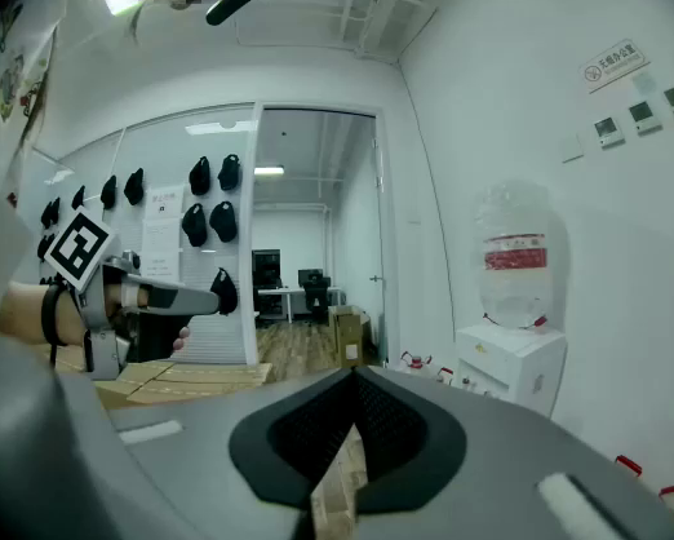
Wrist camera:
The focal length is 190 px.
Q1. Checking: how far is the spot at pixel (393,349) from my camera right now, in metres?
A1. approximately 1.25 metres

Q2. the spot at pixel (214,336) vs the spot at pixel (461,141), which is further away
A2. the spot at pixel (214,336)

Q3. How far away from the viewer does the spot at pixel (320,327) sit, in metres?
A3. approximately 4.01 metres

Q4. The spot at pixel (273,308) or the spot at pixel (452,275), which one's closer?
A4. the spot at pixel (452,275)

Q5. What's the camera's distance to the spot at pixel (329,293), in metres?
A5. approximately 4.71 metres

Q6. what is distance between the spot at pixel (452,275) and the spot at pixel (273,308)
Give it in metres.
A6. approximately 4.28 metres

